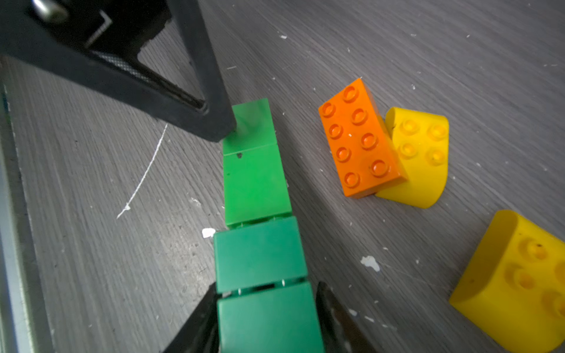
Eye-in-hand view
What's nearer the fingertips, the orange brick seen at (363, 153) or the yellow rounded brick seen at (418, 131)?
The orange brick
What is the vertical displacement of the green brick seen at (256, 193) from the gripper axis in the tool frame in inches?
1.5 inches up
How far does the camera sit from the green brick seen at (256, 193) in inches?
3.8 inches
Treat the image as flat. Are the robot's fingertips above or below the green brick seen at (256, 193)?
Below
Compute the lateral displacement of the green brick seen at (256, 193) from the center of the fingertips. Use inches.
0.3 inches left
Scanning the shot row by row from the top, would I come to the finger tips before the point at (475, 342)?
Yes
